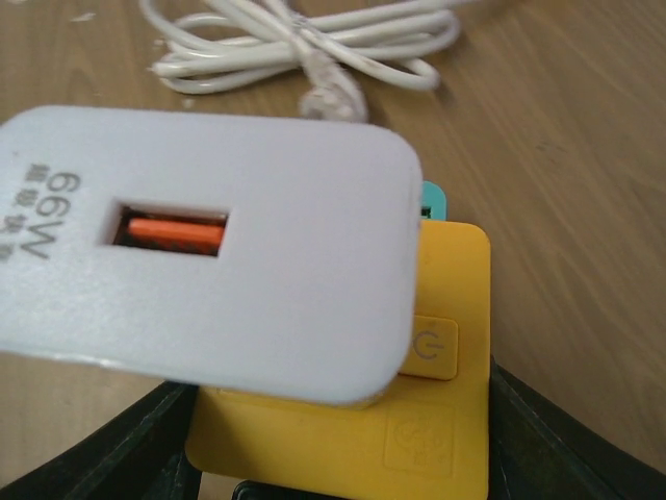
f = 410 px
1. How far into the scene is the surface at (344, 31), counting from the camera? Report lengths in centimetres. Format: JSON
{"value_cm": 21.9}
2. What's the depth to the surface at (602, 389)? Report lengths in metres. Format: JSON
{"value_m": 0.165}
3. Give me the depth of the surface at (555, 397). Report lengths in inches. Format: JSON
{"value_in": 6.5}
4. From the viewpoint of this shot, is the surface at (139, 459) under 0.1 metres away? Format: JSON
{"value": true}
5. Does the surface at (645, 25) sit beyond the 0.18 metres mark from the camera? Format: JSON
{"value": true}
